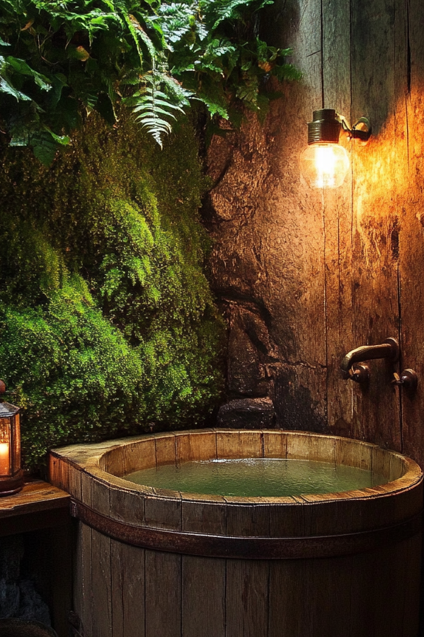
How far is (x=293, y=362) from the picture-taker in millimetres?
3524

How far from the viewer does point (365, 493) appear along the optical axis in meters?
2.34

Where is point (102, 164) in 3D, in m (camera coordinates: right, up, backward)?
(-0.57, 0.79, -3.25)

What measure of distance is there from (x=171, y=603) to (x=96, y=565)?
16.3 inches

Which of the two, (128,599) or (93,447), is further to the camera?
(93,447)

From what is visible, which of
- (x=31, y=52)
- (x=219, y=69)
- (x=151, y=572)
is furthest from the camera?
(x=219, y=69)

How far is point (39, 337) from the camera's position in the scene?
9.70 ft

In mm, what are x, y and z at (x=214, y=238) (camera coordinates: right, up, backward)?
(16, 477, -3777)

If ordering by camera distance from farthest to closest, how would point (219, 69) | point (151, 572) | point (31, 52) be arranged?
1. point (219, 69)
2. point (31, 52)
3. point (151, 572)

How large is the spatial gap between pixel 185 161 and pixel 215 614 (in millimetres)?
2368

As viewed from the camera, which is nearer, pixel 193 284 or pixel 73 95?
pixel 73 95

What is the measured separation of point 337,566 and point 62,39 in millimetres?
2526

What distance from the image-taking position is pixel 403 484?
8.19ft

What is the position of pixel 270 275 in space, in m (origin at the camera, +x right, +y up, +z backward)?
(0.33, 0.24, -3.61)

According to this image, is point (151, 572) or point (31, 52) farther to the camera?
point (31, 52)

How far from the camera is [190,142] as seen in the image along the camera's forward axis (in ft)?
11.9

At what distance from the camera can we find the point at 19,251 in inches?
117

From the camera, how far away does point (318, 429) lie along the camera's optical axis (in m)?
3.38

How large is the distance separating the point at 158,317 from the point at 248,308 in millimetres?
579

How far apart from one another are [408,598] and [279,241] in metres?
1.87

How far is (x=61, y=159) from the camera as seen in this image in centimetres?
310

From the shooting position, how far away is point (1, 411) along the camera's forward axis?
2.72m

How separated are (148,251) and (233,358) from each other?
2.75ft
